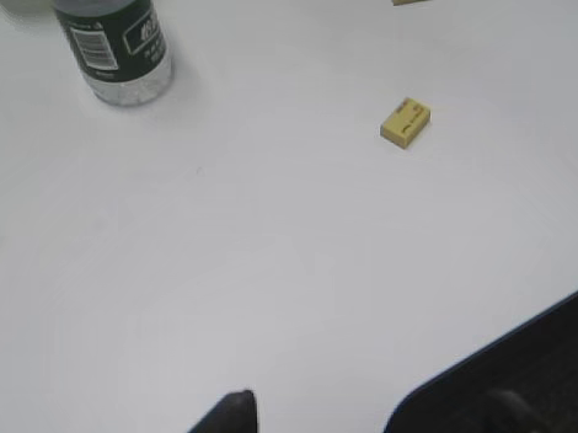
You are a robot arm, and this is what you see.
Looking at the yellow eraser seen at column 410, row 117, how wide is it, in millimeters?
21 millimeters

